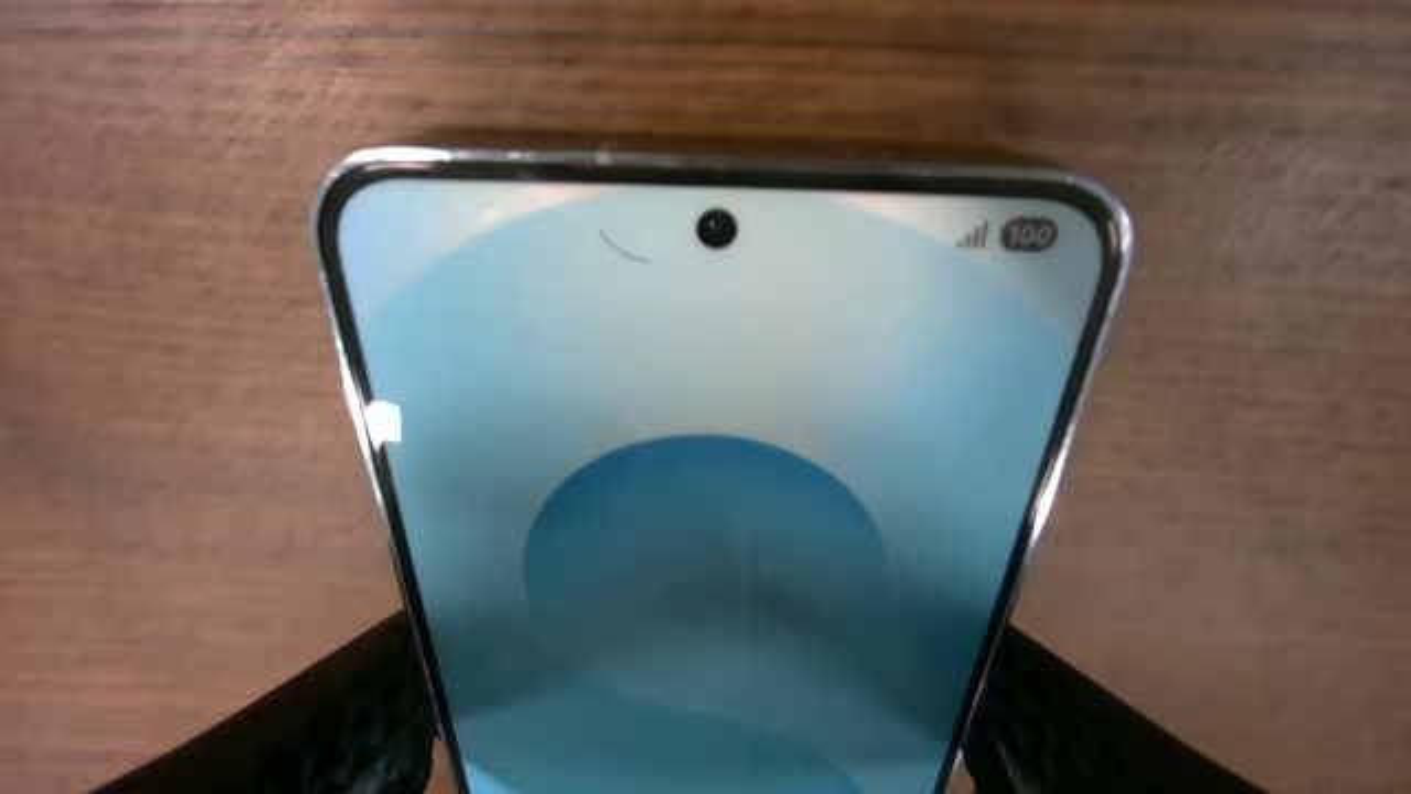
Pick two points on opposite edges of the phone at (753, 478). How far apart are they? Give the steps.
True size ≈ 7.3 cm
Edges: (368, 468), (1054, 486)
Apparent size = √((1054 − 368)² + (486 − 468)²) = 686 px
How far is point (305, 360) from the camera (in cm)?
8.1
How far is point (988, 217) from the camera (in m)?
0.06
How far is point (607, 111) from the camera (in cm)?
6.7
